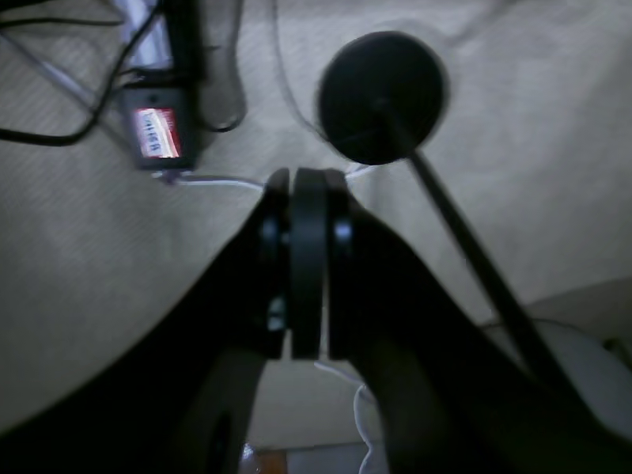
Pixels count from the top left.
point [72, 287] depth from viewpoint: 18.6 inches
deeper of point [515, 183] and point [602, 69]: point [515, 183]
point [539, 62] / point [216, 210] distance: 13.0 inches
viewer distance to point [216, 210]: 17.2 inches
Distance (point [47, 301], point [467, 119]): 19.0 inches
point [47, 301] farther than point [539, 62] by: 3.6 inches
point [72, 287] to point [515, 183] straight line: 19.2 inches
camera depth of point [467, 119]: 16.2 inches
